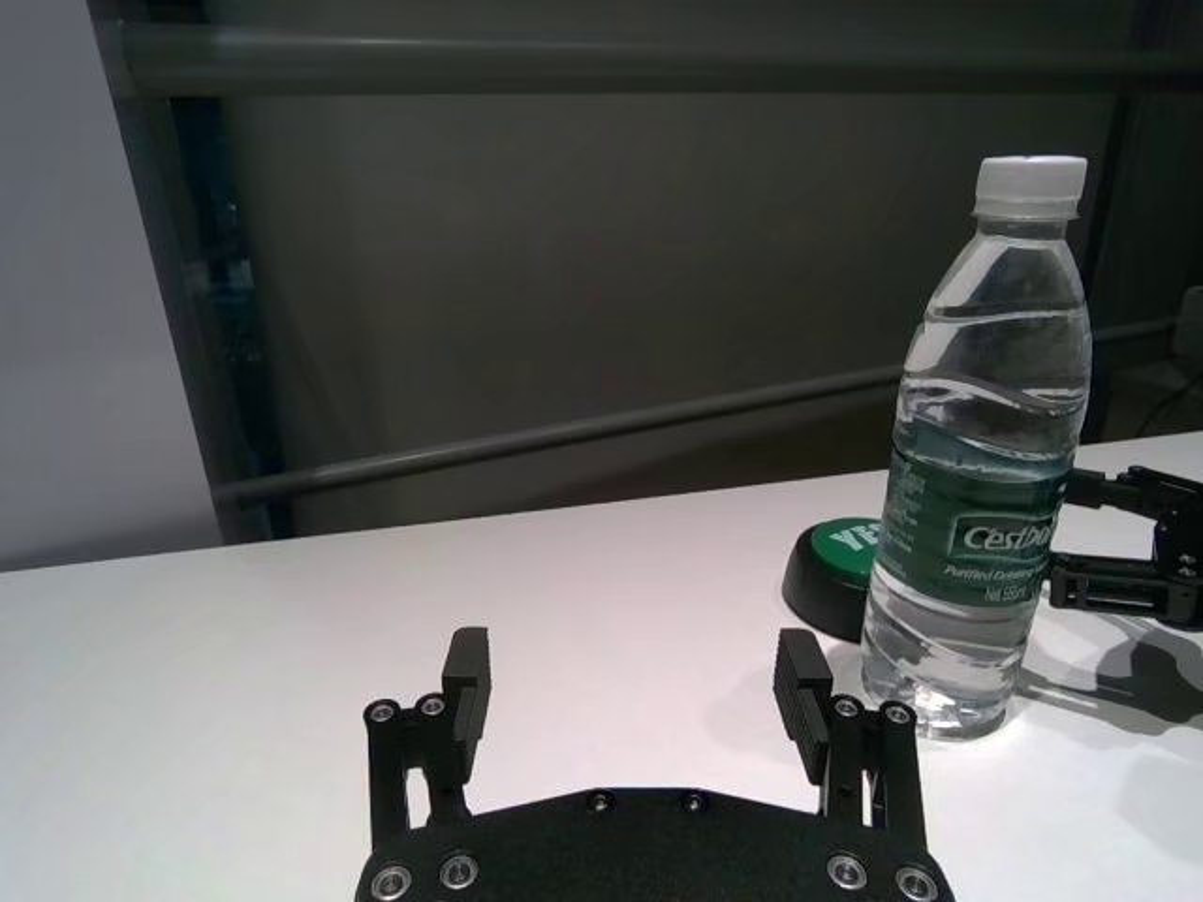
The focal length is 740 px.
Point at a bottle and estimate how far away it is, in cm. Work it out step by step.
Pixel: (976, 508)
Opposite edges: (925, 737), (1041, 156)
Apparent size = sqrt((1041 - 925)^2 + (737 - 156)^2) = 592 px
Actual size ≈ 23.7 cm
Distance from the camera = focal length * actual size / apparent size = 740 * 23.7 / 592 = 29.6 cm
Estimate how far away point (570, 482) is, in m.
1.074
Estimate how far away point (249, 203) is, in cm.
78.8
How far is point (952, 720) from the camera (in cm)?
31.7
